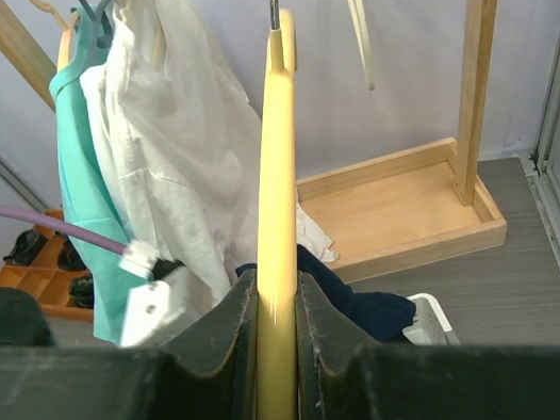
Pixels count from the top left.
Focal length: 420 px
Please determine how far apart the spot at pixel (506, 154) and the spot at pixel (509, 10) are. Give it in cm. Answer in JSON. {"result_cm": 27.8}
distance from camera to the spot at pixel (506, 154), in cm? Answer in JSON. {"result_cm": 82.0}
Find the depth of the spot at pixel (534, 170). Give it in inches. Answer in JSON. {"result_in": 31.4}
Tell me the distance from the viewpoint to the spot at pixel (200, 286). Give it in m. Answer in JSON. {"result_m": 0.253}
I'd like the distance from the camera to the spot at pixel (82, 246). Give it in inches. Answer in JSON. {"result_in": 15.5}
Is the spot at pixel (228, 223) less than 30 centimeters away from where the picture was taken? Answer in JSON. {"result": false}
